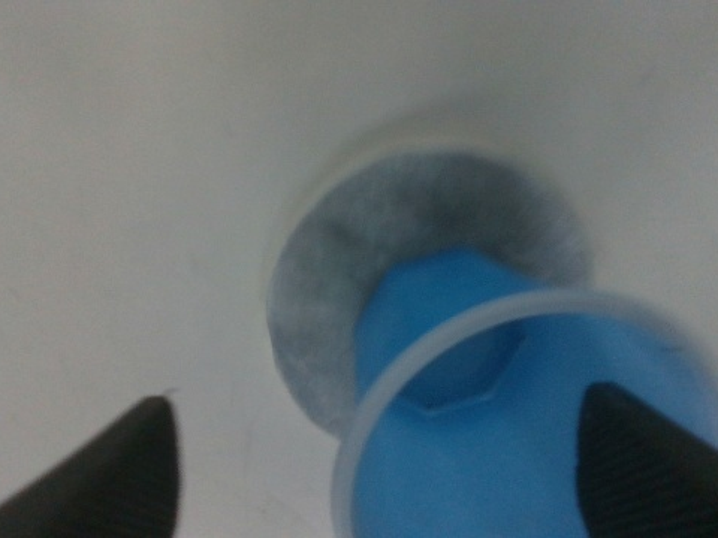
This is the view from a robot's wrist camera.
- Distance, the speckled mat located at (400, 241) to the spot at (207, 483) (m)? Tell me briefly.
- That's roughly 0.092 meters.
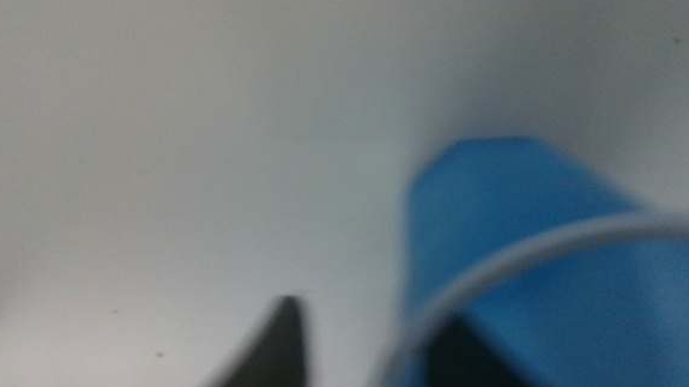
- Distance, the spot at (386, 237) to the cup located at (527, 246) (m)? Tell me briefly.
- That's roughly 0.043 meters.
